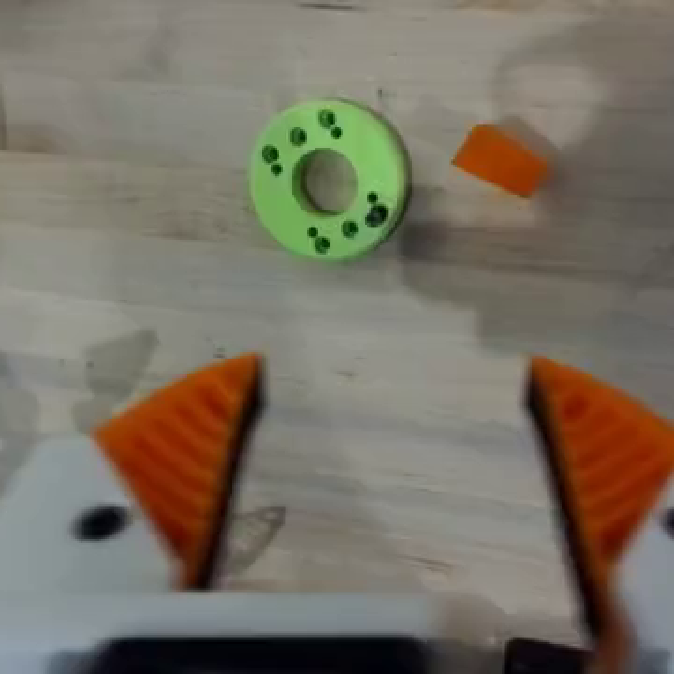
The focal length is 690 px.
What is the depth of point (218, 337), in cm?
43.8
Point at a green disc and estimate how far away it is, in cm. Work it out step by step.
Location: (319, 124)
Edges: (328, 100), (328, 259)
Size in the image = 259 - 100 = 159 px
Actual size: about 8.6 cm
Distance = focal length * actual size / size in the image = 690 * 8.6 / 159 = 37.3 cm
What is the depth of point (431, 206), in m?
0.388
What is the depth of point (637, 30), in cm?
34.3
